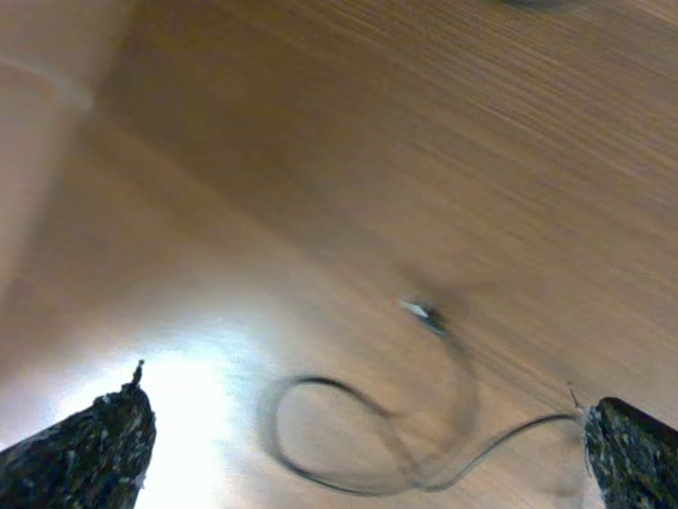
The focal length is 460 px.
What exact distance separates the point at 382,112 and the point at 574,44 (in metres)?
0.147

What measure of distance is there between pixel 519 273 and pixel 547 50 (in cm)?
16.3

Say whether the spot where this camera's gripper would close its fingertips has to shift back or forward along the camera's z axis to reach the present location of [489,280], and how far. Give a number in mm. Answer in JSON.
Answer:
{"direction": "forward", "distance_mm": 239}

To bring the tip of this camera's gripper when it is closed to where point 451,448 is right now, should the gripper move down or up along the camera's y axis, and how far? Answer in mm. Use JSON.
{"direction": "down", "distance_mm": 115}

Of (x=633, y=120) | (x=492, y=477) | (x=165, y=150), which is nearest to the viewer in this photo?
(x=633, y=120)

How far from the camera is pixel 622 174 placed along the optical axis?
0.987 ft

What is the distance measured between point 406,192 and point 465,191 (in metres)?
0.046

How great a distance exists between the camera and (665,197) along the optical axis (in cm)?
29.1

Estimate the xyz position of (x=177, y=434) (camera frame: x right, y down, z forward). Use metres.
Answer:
(-0.146, 0.165, 0.432)

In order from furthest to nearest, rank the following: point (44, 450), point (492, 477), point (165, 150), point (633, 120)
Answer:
1. point (165, 150)
2. point (492, 477)
3. point (633, 120)
4. point (44, 450)

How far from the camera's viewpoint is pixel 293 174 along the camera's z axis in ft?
1.278

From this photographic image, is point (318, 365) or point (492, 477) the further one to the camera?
point (318, 365)

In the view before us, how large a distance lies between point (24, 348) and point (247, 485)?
27.8cm

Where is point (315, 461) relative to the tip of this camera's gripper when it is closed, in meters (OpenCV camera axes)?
(-0.027, 0.139, 0.289)

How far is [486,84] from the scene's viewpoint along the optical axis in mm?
334

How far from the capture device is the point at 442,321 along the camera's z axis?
1.135 ft

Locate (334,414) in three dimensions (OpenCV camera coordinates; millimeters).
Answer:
(-3, 132, 378)

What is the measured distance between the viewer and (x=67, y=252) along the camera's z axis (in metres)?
0.475

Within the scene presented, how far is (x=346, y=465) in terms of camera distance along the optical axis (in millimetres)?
374

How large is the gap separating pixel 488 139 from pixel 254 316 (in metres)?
0.239

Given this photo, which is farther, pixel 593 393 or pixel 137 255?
pixel 137 255

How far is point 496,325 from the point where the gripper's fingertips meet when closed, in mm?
261

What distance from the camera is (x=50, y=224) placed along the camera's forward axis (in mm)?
483

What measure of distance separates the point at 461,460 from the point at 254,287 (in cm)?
21.7

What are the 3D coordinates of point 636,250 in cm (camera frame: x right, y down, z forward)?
(20.5, -0.2, 29.8)

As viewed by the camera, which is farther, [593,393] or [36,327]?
[36,327]

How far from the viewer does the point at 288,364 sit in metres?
0.392
